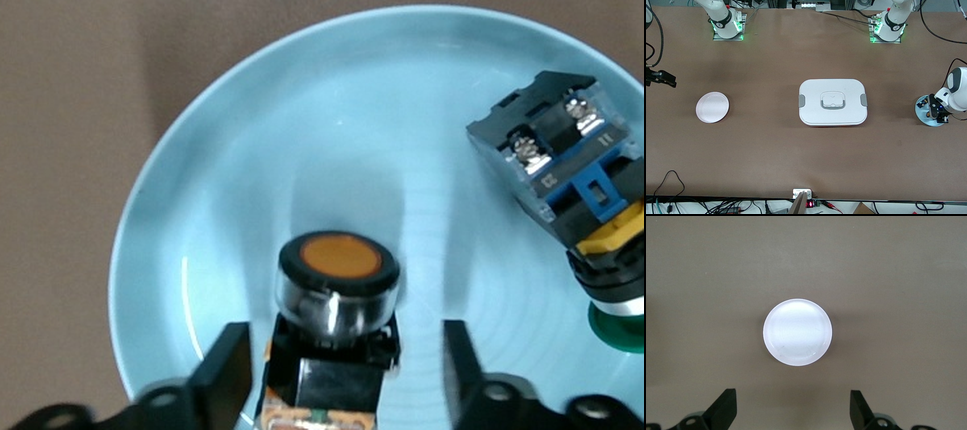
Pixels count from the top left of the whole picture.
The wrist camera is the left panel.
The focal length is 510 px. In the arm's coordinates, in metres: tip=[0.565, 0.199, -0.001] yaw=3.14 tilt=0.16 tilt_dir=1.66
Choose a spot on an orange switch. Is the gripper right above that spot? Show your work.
Orange switch: pixel (330, 336)
Spot straight below the gripper: (347, 345)
Offset right in the picture ≈ -0.003 m
Offset up in the picture ≈ 0.015 m
Picture right, in the arm's axes = (cos(yaw), sin(yaw)) = (cos(3.14), sin(3.14)) = (-1.000, 0.002)
Picture up, in the arm's axes = (-sin(yaw), cos(yaw)) = (-0.002, -1.000)
Move = offset right · picture right + offset up · picture up = -0.003 · (-1.000, 0.002) + 0.015 · (-0.002, -1.000) = (0.003, -0.015) m
Goal = tip + move = (0.565, 0.199) + (0.003, -0.015) = (0.568, 0.184) m
Length of the move = √(0.003² + (-0.015)²) = 0.015 m
Lined up (within 0.02 m)? 0.015 < 0.02, so yes
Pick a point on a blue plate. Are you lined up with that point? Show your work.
Blue plate: pixel (389, 148)
Spot straight below the gripper: (347, 345)
Offset right in the picture ≈ 0.015 m
Offset up in the picture ≈ 0.063 m
Picture right, in the arm's axes = (cos(yaw), sin(yaw)) = (cos(3.14), sin(3.14)) = (-1.000, 0.002)
Picture up, in the arm's axes = (-sin(yaw), cos(yaw)) = (-0.002, -1.000)
Move = offset right · picture right + offset up · picture up = 0.015 · (-1.000, 0.002) + 0.063 · (-0.002, -1.000) = (-0.015, -0.063) m
Goal = tip + move = (0.565, 0.199) + (-0.015, -0.063) = (0.550, 0.136) m
Length of the move = √((-0.015)² + (-0.063)²) = 0.065 m
Lined up (within 0.02 m)? 0.065 ≥ 0.02, so no
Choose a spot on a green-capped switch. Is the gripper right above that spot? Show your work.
Green-capped switch: pixel (593, 206)
Spot straight below the gripper: (347, 345)
Offset right in the picture ≈ 0.065 m
Offset up in the picture ≈ 0.055 m
Picture right, in the arm's axes = (cos(yaw), sin(yaw)) = (cos(3.14), sin(3.14)) = (-1.000, 0.002)
Picture up, in the arm's axes = (-sin(yaw), cos(yaw)) = (-0.002, -1.000)
Move = offset right · picture right + offset up · picture up = 0.065 · (-1.000, 0.002) + 0.055 · (-0.002, -1.000) = (-0.065, -0.055) m
Goal = tip + move = (0.565, 0.199) + (-0.065, -0.055) = (0.500, 0.144) m
Length of the move = √((-0.065)² + (-0.055)²) = 0.085 m
Lined up (within 0.02 m)? 0.085 ≥ 0.02, so no
